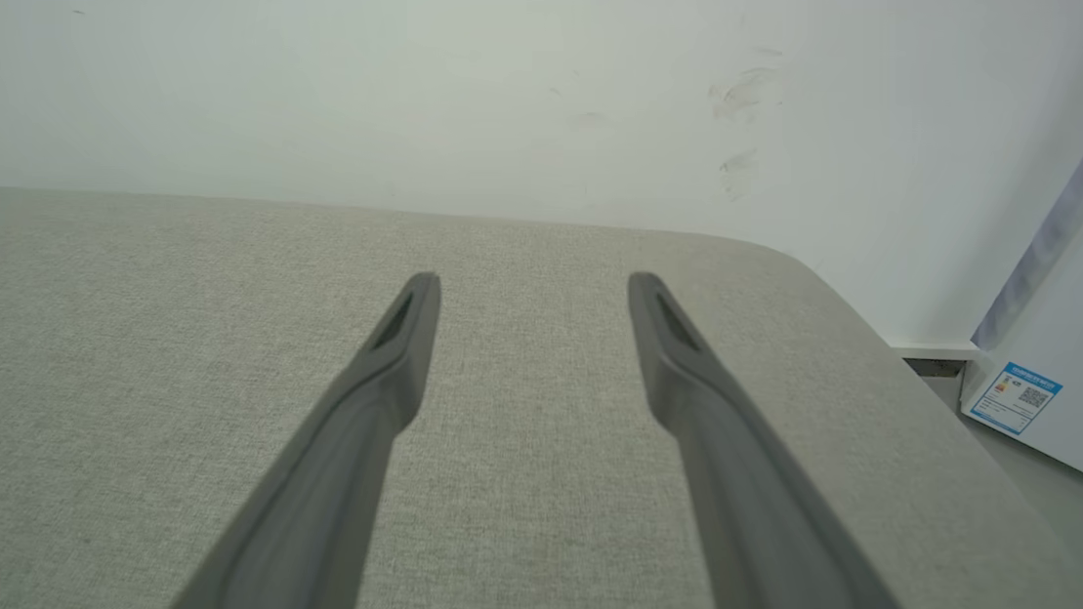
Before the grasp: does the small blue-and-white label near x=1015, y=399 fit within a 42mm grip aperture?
no
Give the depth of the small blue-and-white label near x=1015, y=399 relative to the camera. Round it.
66cm
